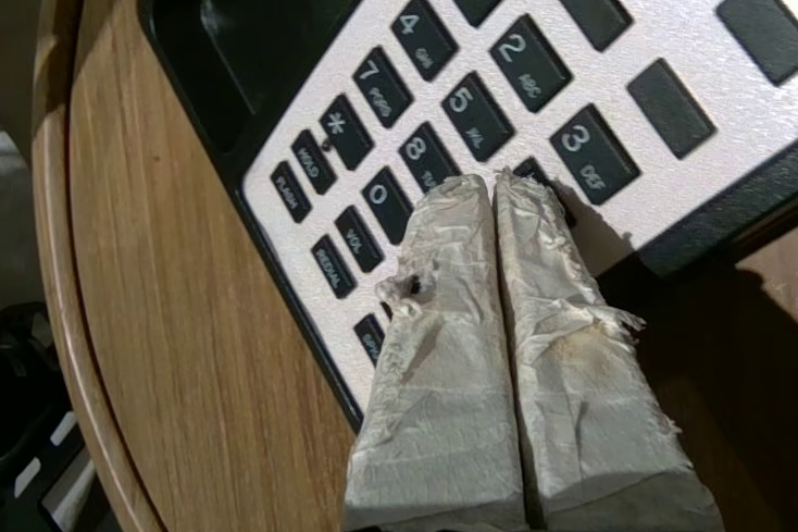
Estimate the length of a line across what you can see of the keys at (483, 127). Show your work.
Physical size ≈ 1.5 cm
Opposite edges: (456, 87), (498, 149)
Apparent size = √((498 - 456)² + (149 - 87)²) = 75 px
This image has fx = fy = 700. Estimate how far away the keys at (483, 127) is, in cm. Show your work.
Depth = focal length × physical size / apparent size = 700 × 1.5 / 75 = 14.0 cm
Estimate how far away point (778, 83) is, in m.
0.098
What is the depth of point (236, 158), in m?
0.188
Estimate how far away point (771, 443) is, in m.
0.153
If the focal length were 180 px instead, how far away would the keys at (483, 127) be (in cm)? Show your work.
Depth = focal length × physical size / apparent size = 180 × 1.5 / 75 = 3.6 cm
